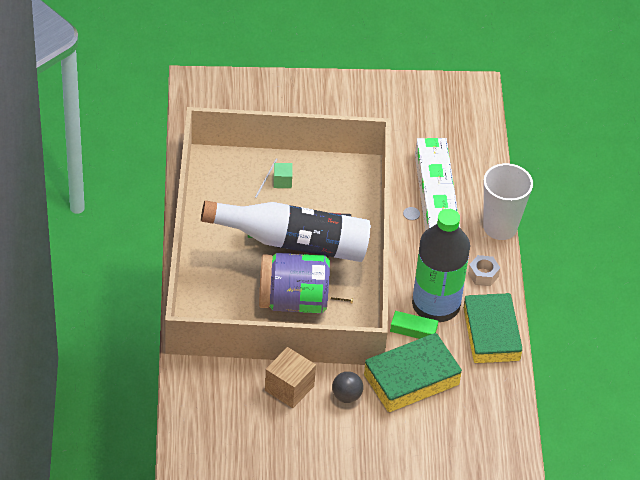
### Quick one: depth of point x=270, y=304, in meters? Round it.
Around 2.9 metres

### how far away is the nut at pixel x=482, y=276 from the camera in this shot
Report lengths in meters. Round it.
Around 3.0 metres

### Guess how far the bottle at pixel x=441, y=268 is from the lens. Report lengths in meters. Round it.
Around 2.8 metres

